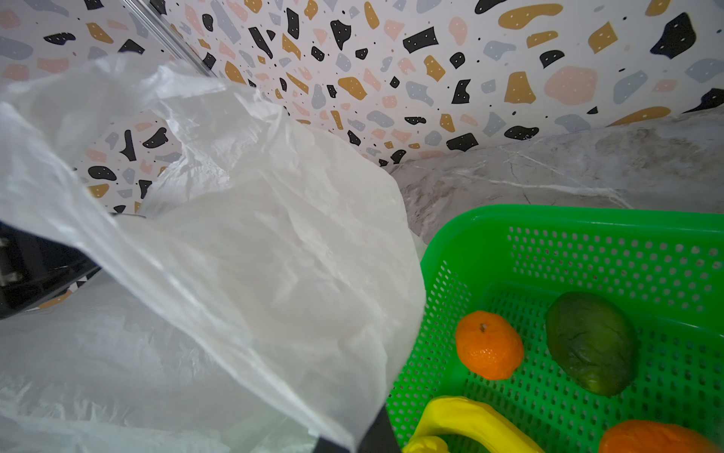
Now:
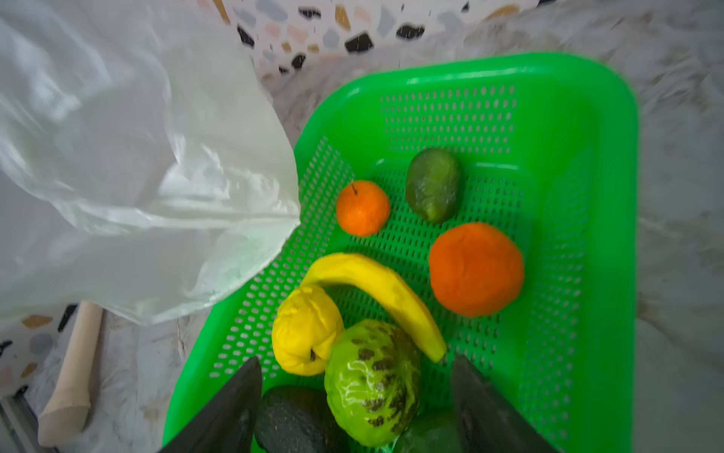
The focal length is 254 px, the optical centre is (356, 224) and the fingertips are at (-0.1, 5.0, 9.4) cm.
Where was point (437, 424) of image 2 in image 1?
out of view
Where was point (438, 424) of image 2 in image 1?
out of view
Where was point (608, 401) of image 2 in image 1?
out of view
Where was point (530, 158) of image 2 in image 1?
out of view
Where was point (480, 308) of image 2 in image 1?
out of view
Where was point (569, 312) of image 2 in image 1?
out of view
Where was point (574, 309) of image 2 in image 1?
out of view
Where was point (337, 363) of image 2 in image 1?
out of view
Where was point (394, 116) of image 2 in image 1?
[525, 245]
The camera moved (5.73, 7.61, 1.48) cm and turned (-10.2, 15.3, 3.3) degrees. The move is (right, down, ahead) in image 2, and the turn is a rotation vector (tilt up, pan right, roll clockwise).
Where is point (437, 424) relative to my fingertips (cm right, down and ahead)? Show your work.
Same point in image 1: out of view, so can't triangulate
Estimated depth ≈ 16.9 cm
Right of the camera ≈ 5.4 cm
Down from the camera ≈ 12.5 cm
Offset = (right, down, depth) − fingertips = (5.4, 12.5, 16.9) − (-0.1, 5.0, 9.4) = (5.5, 7.5, 7.5) cm
If I closed now, would that point be between the fingertips? no
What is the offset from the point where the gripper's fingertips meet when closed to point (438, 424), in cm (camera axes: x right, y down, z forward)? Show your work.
Same point in image 1: out of view, so can't triangulate
Estimated depth ≈ 16.9 cm
Right of the camera ≈ 5.5 cm
Down from the camera ≈ 12.4 cm
Offset = (right, down, depth) − fingertips = (5.5, 12.4, 16.9) − (-0.1, 5.0, 9.4) = (5.6, 7.4, 7.5) cm
If I closed now, would that point be between the fingertips? no
